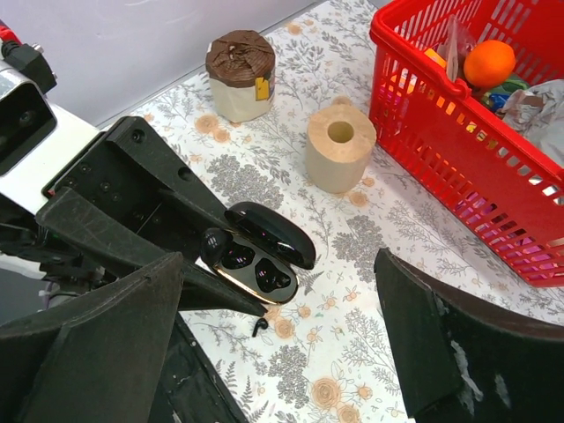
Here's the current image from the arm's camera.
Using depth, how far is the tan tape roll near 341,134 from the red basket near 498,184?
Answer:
9.0 inches
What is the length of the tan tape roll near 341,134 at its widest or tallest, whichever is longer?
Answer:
5.6 inches
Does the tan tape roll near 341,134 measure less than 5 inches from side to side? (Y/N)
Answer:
Y
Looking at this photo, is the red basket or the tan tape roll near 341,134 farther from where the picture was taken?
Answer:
the tan tape roll
